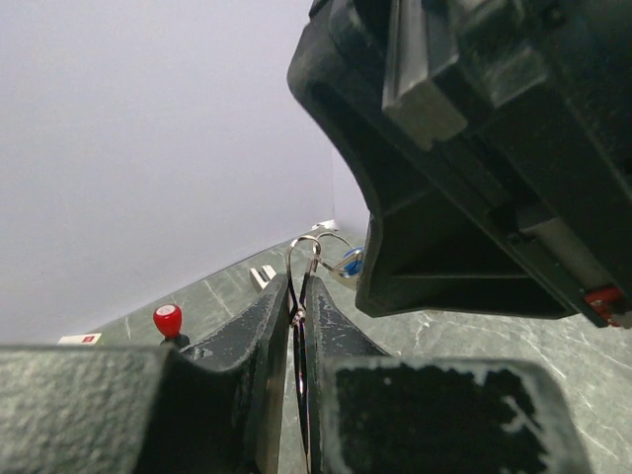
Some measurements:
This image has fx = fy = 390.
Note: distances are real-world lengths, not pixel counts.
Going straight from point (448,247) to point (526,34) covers 3.0 inches.
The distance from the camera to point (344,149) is 3.0 inches.
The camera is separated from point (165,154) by 25.2 inches.
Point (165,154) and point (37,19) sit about 9.1 inches from each other.
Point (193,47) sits 24.5 inches from the camera.
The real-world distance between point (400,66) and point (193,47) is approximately 26.6 inches.
